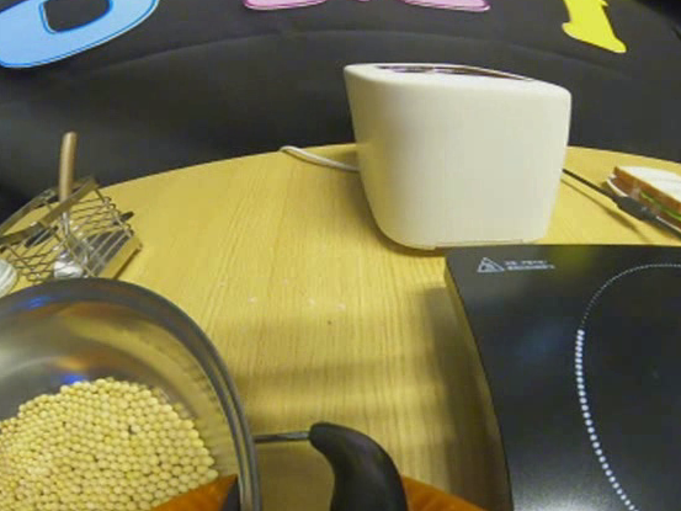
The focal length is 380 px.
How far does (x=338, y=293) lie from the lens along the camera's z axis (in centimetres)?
25.1

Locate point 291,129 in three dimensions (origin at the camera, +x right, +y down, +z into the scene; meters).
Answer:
(-0.083, -0.280, 0.662)

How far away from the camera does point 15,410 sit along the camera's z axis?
156 mm

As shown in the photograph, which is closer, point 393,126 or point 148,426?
point 148,426

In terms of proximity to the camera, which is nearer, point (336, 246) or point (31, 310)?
point (31, 310)

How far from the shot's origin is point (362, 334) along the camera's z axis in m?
0.22

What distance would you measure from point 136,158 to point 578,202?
736 millimetres

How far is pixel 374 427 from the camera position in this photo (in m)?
0.17

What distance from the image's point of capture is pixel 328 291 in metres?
0.25

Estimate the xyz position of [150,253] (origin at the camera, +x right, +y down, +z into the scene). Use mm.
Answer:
(-184, -13, 336)

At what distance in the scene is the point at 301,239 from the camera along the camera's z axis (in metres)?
0.31

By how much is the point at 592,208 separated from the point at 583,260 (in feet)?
0.61

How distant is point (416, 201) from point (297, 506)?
0.22 m

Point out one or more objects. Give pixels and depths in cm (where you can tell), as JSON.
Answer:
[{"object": "pot", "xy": [37, 358], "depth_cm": 17.4}, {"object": "white toaster", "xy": [462, 154], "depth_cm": 22.4}, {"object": "black induction cooktop", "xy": [663, 400]}]

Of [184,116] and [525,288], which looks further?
[184,116]

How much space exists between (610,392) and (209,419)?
0.635 ft

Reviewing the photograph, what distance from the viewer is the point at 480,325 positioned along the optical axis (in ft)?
0.54

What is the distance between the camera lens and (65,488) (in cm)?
12.3
